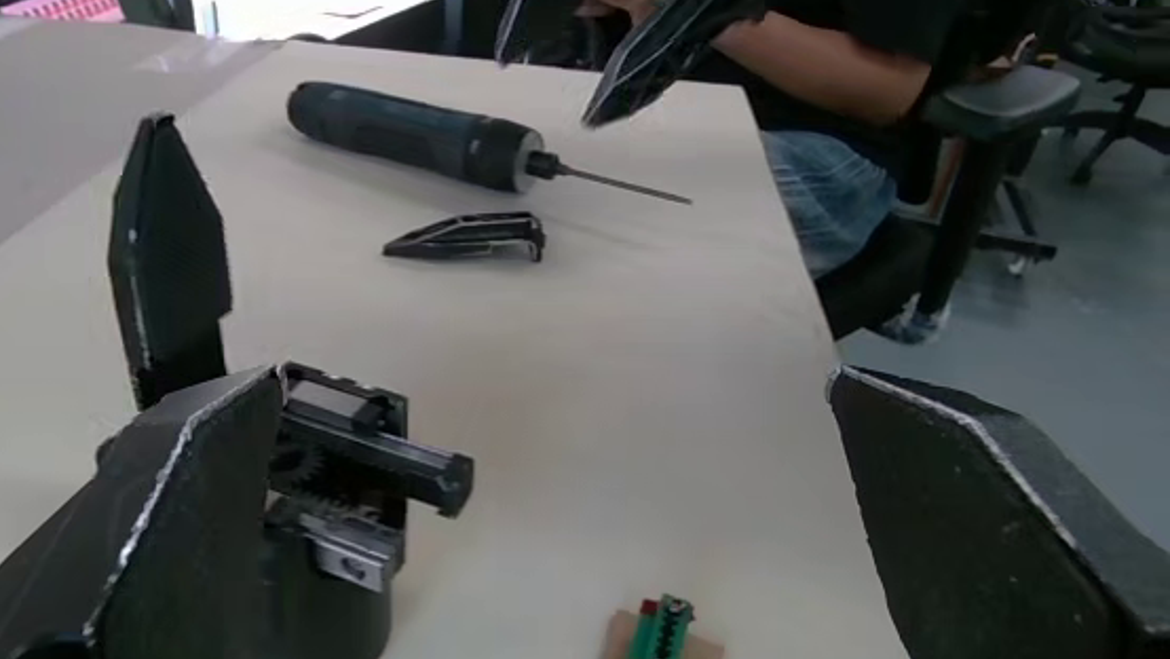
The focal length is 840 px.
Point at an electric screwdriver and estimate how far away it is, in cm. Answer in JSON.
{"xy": [474, 148], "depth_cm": 47.4}
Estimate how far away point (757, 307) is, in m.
0.388
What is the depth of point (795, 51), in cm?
74.4
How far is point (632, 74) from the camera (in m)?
0.314
